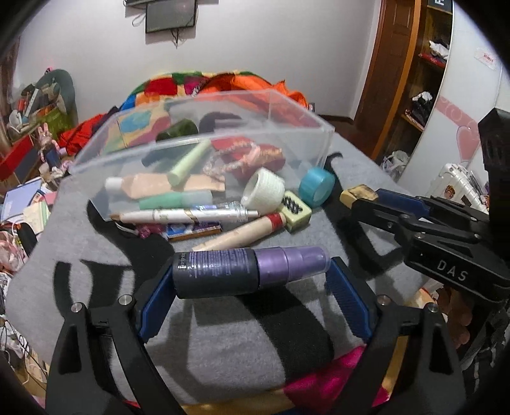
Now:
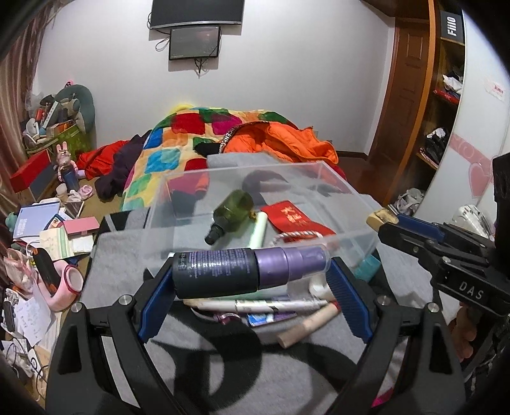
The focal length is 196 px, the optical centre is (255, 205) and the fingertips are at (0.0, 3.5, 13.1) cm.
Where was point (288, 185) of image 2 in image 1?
[244, 122]
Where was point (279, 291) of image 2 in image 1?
[202, 201]
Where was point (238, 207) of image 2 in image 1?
[180, 132]
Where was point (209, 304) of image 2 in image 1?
[129, 214]
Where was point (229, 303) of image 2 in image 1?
[147, 213]
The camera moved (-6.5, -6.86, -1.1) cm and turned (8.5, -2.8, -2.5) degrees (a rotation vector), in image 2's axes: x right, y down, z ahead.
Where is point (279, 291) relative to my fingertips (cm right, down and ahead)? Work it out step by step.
Same point in image 1: (202, 201)
Lens distortion: small
With the camera's turn undone = (202, 201) rotated by (-8.5, 2.8, 2.5) degrees = (211, 228)
Parallax in x = 211 - 279 = -68 px
Pixels from centre = 211 - 255 = -44 px
Depth = (focal length × move right - pixels from centre × move ahead) / parallax = (196 × (-6.5) - (-44) × (-1.1)) / (-68) = (-1274 - 48.4) / (-68) = -1322.4 / (-68) = 19.4 cm
Right of the camera ≈ 2.5 cm
Down from the camera ≈ 9.1 cm
From the fingertips = (right, down, depth) - fingertips = (2.5, 9.1, 19.4) - (0.0, 3.5, 13.1) = (2.5, 5.6, 6.3) cm
Between the fingers? no
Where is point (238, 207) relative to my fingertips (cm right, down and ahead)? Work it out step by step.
Same point in image 1: (180, 132)
Lens distortion: too large to triangulate
Depth ≈ 26.6 cm
Right of the camera = (x - centre x) × depth / focal length = (238 - 255) × 26.6 / 196 = -2.3 cm
Down from the camera = (y - centre y) × depth / focal length = (207 - 205) × 26.6 / 196 = 0.3 cm
From the fingertips = (right, down, depth) - fingertips = (-2.3, 0.3, 26.6) - (0.0, 3.5, 13.1) = (-2.3, -3.2, 13.5) cm
Between the fingers? no
